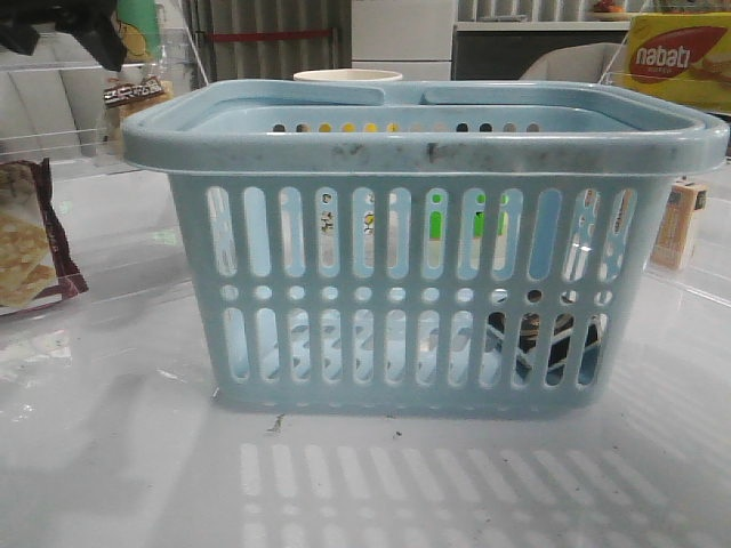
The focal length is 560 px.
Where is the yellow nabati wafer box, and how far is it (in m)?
(687, 58), 0.585 m
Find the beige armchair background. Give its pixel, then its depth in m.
(591, 64), 1.628 m
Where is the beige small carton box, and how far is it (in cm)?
(690, 199), 52.3 cm
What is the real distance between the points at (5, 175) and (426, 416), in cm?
38.9
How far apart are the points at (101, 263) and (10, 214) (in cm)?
13.2
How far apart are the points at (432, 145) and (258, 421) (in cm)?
20.8
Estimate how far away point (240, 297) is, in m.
0.32
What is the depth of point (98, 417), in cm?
36.1
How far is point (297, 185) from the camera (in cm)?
29.0
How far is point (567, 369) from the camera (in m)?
0.34
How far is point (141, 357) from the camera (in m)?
0.42
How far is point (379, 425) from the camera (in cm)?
35.6
